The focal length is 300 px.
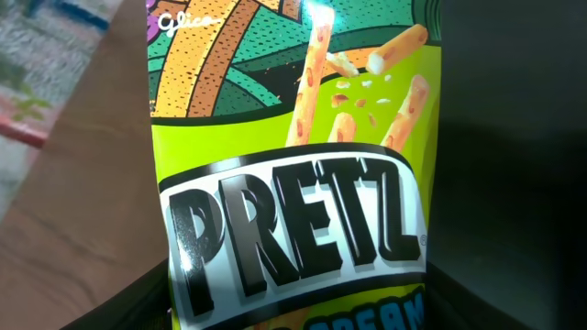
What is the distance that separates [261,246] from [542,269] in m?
0.254

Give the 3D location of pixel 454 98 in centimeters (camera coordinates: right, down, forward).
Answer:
(16.1, -6.4, 29.0)

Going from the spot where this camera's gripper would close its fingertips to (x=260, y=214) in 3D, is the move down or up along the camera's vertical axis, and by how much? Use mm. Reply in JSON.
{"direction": "up", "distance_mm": 23}

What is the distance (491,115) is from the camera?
10.65 inches

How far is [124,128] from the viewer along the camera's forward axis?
20.56 inches

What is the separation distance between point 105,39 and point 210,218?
2.666 feet

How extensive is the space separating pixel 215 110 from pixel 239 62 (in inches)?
0.55

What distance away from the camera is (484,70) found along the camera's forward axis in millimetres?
287

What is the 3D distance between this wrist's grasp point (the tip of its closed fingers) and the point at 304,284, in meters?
0.032

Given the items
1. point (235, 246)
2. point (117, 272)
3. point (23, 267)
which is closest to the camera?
point (235, 246)

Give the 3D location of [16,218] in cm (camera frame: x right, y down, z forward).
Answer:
(-54.0, 10.8, 57.9)

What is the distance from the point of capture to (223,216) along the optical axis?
0.067 metres

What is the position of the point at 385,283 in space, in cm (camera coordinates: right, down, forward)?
(2.1, 2.7, 6.6)

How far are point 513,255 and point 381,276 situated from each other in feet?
0.745

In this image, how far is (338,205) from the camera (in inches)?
2.71

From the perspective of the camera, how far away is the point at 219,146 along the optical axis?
0.237ft

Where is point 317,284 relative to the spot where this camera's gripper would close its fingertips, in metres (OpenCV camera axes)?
(0.006, -0.009, -0.031)

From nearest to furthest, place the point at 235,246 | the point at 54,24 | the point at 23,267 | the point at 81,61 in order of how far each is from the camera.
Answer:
1. the point at 235,246
2. the point at 23,267
3. the point at 54,24
4. the point at 81,61

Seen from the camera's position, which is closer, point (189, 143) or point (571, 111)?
point (189, 143)

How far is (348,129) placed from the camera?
2.90 inches

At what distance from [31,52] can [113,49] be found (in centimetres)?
16.4

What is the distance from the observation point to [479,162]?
26.1cm

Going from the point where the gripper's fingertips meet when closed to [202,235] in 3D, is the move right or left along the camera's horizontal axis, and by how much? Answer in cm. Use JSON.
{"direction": "left", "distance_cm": 2.0}

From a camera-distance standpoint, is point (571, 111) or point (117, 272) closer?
point (571, 111)

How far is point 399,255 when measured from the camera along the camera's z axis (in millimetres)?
68

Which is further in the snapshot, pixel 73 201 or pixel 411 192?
pixel 73 201

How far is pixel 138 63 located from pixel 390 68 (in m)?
0.623
